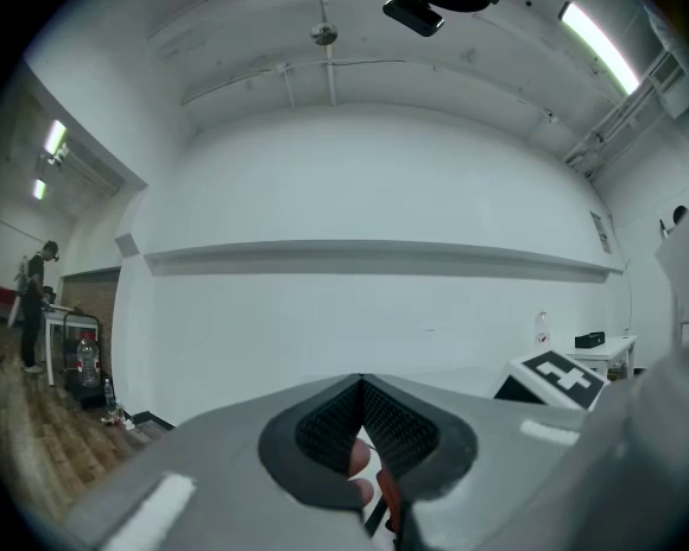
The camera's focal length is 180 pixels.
**How far does the spot at pixel (226, 329) lie from the point of view of this shot? Say it as you would aloud.**
ninety-eight centimetres

**Is the spot at pixel (244, 188) set back farther from the camera than the spot at pixel (270, 353)? Yes or no?**
yes

**Along the viewing direction, how far away is the spot at pixel (471, 328)? Say it as you would aloud.**
ninety centimetres

**How far does the spot at pixel (342, 309) lie from the point of view of this shot? Say it as you would aloud.**
ninety-eight centimetres

**How much distance lies between the spot at pixel (416, 238) and the spot at pixel (342, 309), point to point? Say it as you would aloud.**
fifty-six centimetres

**In this image, is the spot at pixel (417, 154) over 60 centimetres away from the camera? Yes or no?**
yes

**Find the distance between the spot at pixel (226, 329) and the spot at pixel (270, 353). Say it as you would aloud.**
thirty-three centimetres

